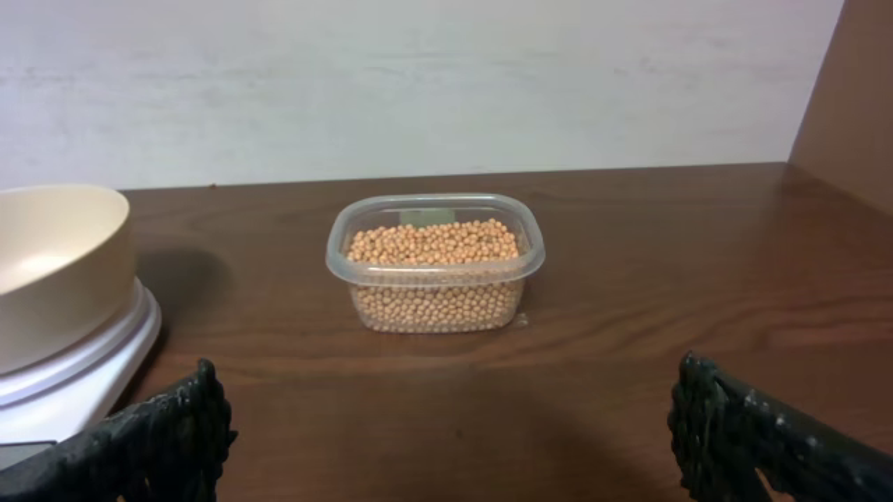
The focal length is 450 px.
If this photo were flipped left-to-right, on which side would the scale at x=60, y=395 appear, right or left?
right
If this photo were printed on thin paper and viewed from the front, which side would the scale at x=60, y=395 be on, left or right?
left
